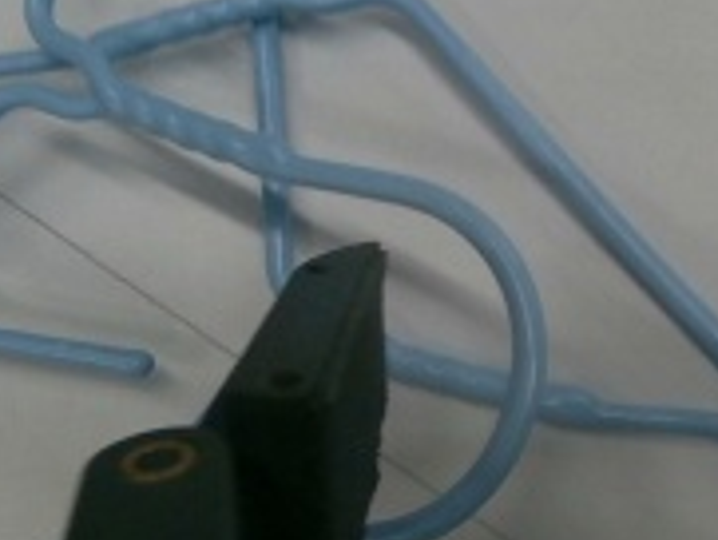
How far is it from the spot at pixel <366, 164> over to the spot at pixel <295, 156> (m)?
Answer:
0.012 m
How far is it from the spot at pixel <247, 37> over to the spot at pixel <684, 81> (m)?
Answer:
0.076 m
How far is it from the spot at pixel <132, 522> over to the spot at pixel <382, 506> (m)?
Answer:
0.079 m
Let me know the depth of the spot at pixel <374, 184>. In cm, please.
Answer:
14.5 cm
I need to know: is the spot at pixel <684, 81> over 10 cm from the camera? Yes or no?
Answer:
yes
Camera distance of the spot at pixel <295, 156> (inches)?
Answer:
5.9 in
